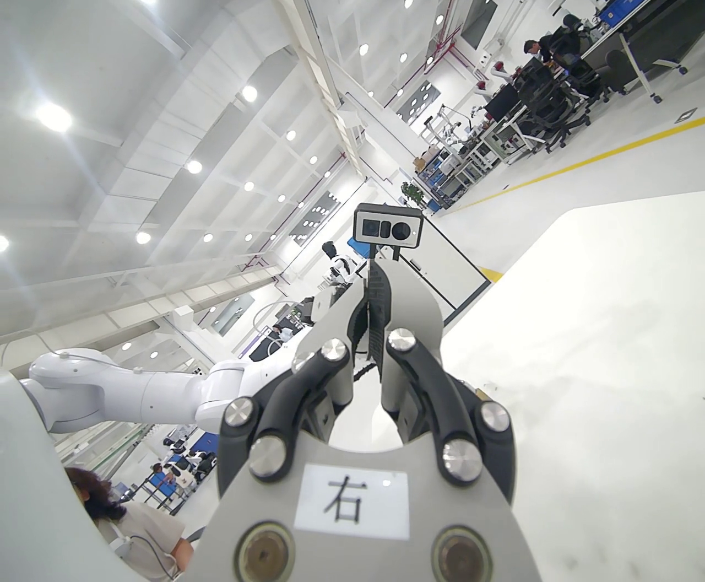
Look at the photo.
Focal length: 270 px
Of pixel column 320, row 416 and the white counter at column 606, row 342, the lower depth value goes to pixel column 320, row 416.
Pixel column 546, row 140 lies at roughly 3511 mm from the camera.
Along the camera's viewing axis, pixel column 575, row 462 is 199 mm out.
